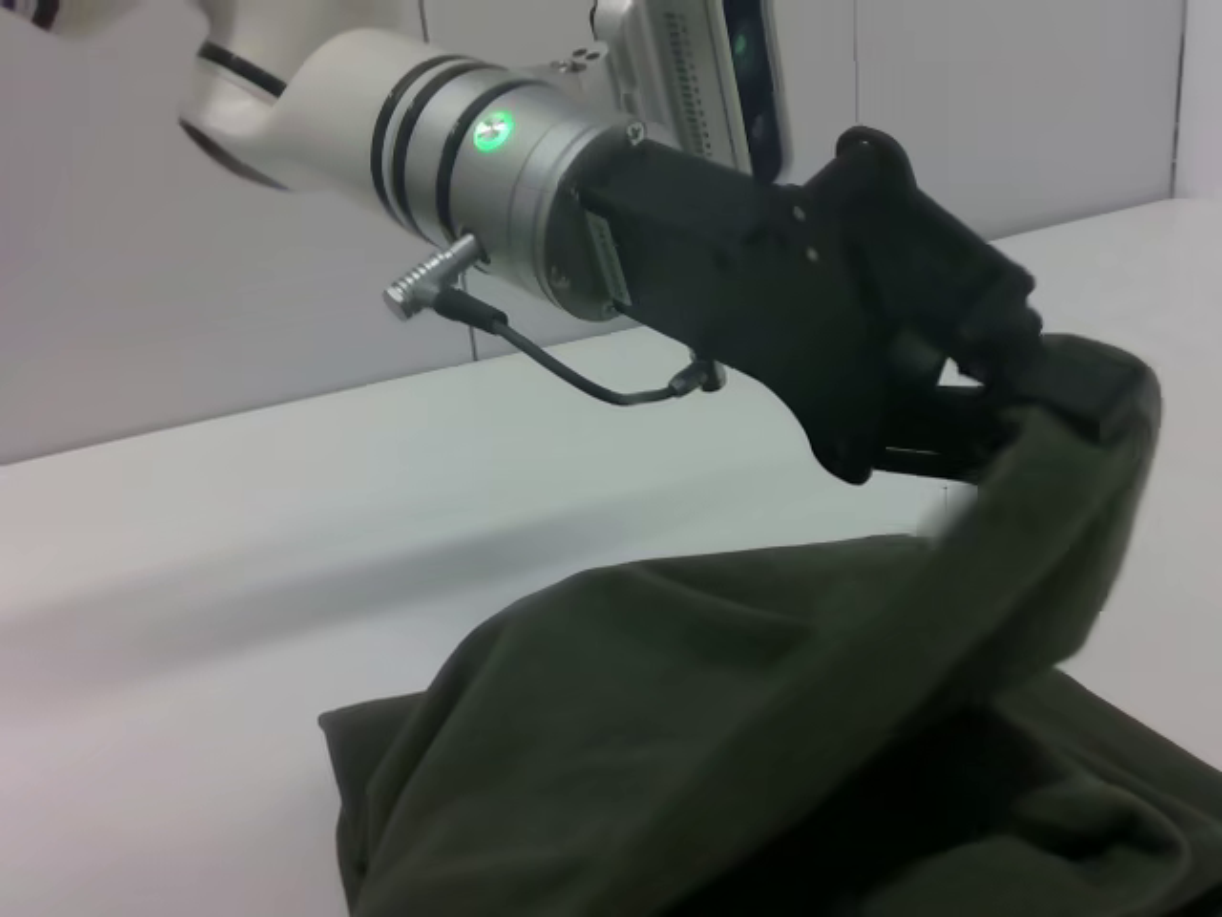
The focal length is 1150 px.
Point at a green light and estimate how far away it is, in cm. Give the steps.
Position in the image: (493, 132)
Edge pixels: (476, 148), (510, 114)
Size in the image = √((510 − 476)² + (148 − 114)²) = 48 px
Physical size ≈ 1.6 cm
Distance = focal length × physical size ÷ size in the image = 1150 × 1.6 ÷ 48 = 38.3 cm
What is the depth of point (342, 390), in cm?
91.4
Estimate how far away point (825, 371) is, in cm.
34.3
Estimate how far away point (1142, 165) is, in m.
1.241
